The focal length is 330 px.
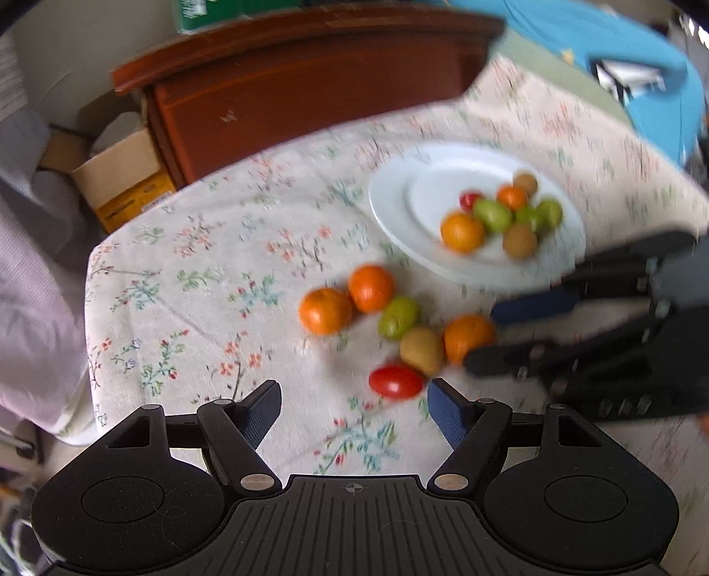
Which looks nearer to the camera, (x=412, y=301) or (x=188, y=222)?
(x=412, y=301)

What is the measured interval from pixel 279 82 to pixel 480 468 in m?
0.353

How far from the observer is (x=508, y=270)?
0.748 ft

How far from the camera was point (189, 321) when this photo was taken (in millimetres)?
223

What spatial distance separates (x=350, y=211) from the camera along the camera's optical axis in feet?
0.922

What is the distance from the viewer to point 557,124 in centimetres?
32.9

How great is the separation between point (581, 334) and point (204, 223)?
336mm

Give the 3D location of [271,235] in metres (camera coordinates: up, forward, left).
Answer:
(0.061, 0.270, 0.071)

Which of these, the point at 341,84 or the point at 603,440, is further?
the point at 341,84

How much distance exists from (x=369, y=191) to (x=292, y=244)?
0.081m

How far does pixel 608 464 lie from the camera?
2.07 inches

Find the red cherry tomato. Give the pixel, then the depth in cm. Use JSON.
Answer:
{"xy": [396, 382], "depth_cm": 17.9}

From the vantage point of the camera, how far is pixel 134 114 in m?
0.415

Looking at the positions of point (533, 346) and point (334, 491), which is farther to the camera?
point (533, 346)

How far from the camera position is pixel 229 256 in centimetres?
25.9

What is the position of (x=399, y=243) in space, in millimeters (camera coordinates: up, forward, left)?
(47, 238, -32)

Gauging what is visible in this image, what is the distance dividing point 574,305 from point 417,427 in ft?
0.371

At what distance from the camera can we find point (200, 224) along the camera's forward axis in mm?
284
